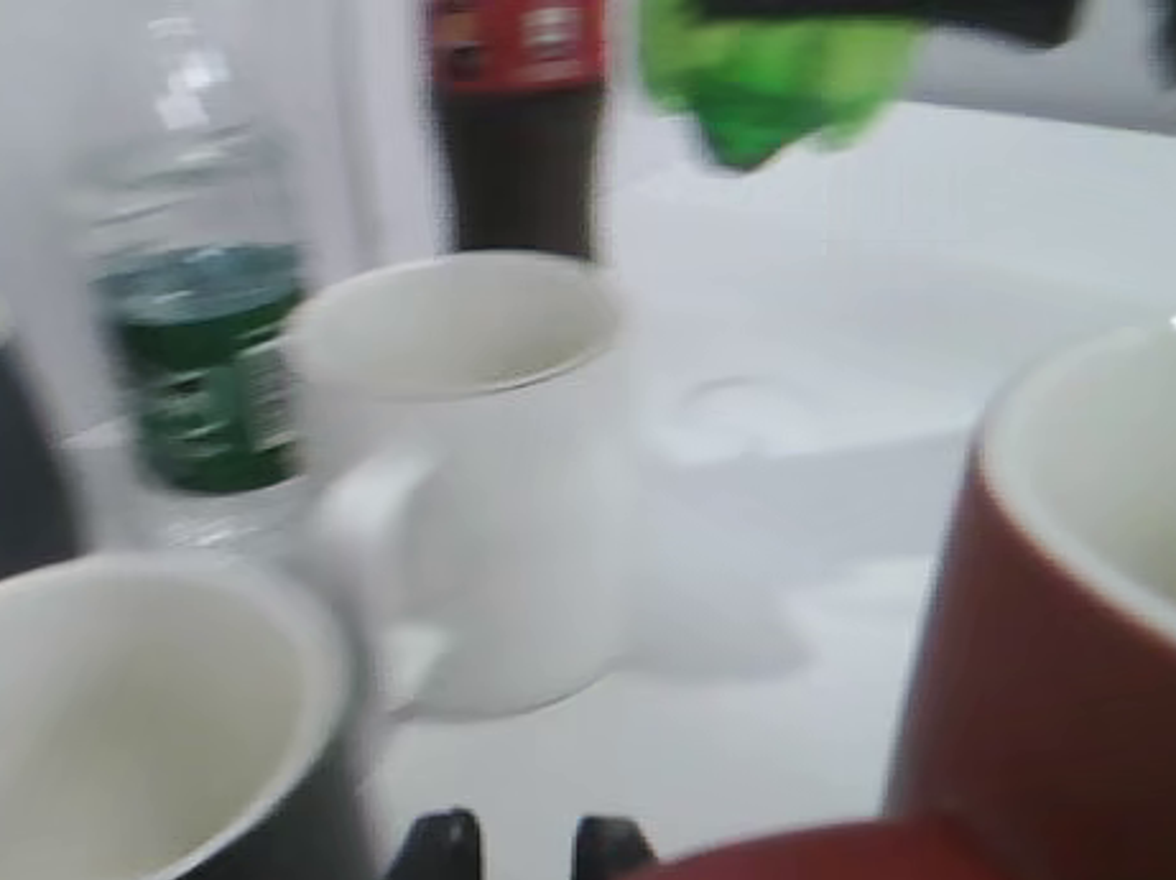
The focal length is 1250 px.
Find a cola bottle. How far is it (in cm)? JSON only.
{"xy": [519, 116], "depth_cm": 37.7}
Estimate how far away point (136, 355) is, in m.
0.335
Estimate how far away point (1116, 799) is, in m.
0.072
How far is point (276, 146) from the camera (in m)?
0.336
